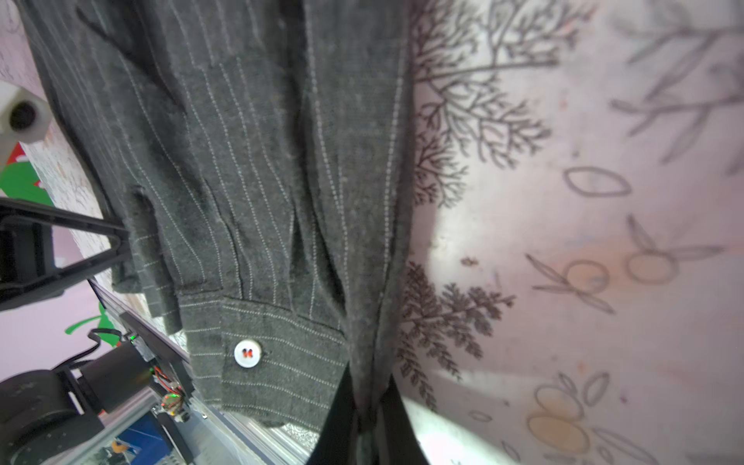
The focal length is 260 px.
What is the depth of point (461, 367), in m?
0.08
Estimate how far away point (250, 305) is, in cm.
11.0
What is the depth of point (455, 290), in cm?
6.9
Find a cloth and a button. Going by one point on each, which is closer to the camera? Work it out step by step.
Cloth: pixel (231, 117), depth ≈ 7.5 cm
Button: pixel (246, 349), depth ≈ 11.6 cm
Depths: 7.5 < 11.6
Answer: cloth
